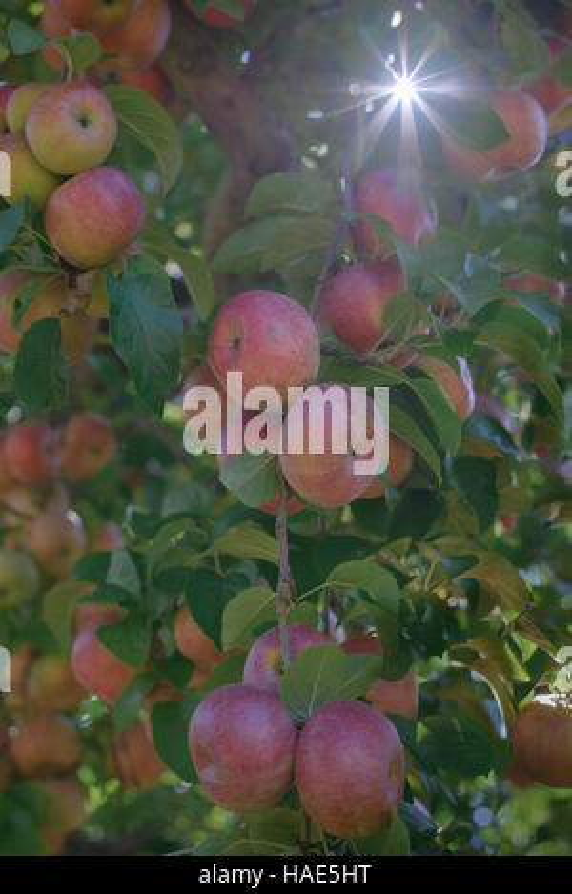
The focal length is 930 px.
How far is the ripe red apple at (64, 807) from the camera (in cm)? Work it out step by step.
Endpoints: (65, 779), (65, 834)
Real span ~ 10.9 cm
Apparent span = 834 - 779 = 55 px
Distance = focal length * real span / apparent span = 930 * 10.9 / 55 = 184.3 cm
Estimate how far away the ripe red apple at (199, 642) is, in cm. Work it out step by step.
Endpoints: (174, 618), (212, 668)
Real span ~ 8.4 cm
Apparent span = sqrt((212 - 174)**2 + (668 - 618)**2) = 63 px
Distance = focal length * real span / apparent span = 930 * 8.4 / 63 = 124.0 cm
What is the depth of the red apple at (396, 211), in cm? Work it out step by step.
Endpoints: (380, 168), (380, 256)
Real span ~ 11.4 cm
Apparent span = 256 - 168 = 88 px
Distance = focal length * real span / apparent span = 930 * 11.4 / 88 = 120.5 cm
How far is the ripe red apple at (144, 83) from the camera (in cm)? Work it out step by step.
Endpoints: (118, 73), (169, 100)
Real span ~ 9.9 cm
Apparent span = sqrt((169 - 118)**2 + (100 - 73)**2) = 58 px
Distance = focal length * real span / apparent span = 930 * 9.9 / 58 = 158.7 cm
